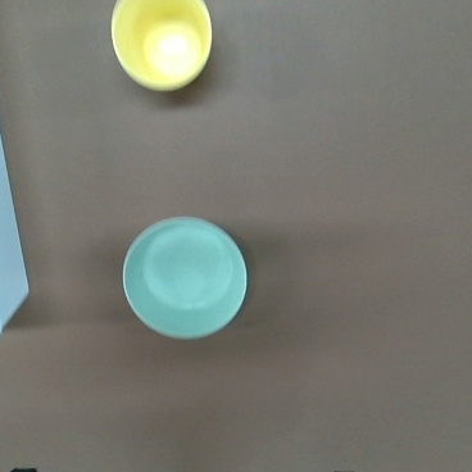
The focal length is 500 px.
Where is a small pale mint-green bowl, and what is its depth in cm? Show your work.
Pixel: (185, 269)
Edges: (123, 277), (246, 277)
Apparent span = 246 − 123 = 123 px
Physical span ≈ 12.4 cm
Distance = focal length × physical span / apparent span = 500 × 12.4 / 123 = 50.4 cm
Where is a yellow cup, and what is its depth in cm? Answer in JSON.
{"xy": [162, 30], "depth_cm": 44.9}
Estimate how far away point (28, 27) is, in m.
0.45
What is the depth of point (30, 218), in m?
0.51
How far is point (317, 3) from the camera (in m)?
0.44
